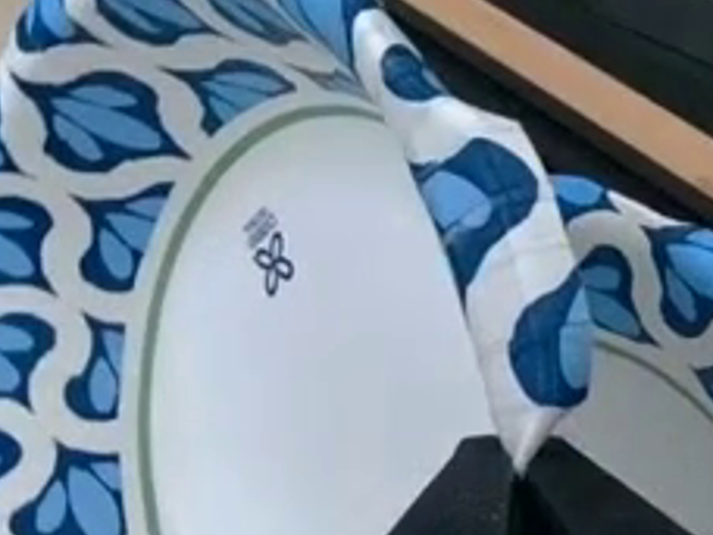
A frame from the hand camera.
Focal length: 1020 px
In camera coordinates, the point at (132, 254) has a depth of 0.221 m.
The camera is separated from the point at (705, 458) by 0.209 m.
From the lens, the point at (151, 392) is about 0.217 m away.
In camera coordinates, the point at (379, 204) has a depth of 0.172 m.
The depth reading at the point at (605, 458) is 0.226 m.
